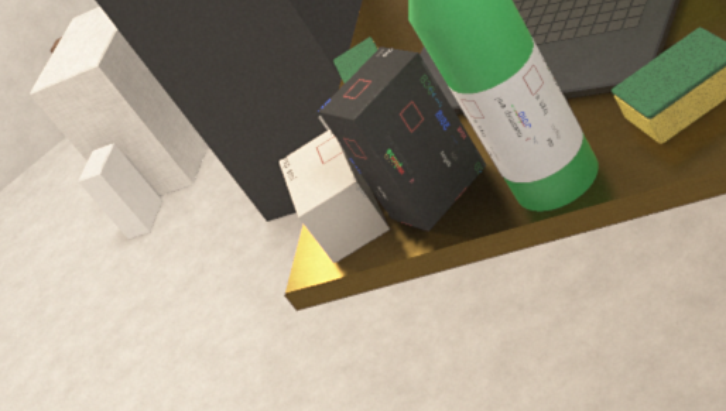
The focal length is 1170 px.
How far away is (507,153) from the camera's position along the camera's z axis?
109.8 centimetres

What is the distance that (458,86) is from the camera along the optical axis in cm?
106.0

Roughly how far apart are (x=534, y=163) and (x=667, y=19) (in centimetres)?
26.9

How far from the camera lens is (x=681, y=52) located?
114.3cm

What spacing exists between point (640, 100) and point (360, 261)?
1.080 feet

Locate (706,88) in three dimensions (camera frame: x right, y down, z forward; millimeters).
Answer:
(324, -111, 1107)

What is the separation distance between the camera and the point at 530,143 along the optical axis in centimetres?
108.4

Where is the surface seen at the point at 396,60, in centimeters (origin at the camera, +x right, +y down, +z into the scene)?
(3.3, -14.5, 116.3)

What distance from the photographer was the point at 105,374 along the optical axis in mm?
2678

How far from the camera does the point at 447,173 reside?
1206 mm

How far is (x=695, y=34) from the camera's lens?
1153 mm

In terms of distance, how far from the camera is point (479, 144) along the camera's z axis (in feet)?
4.173
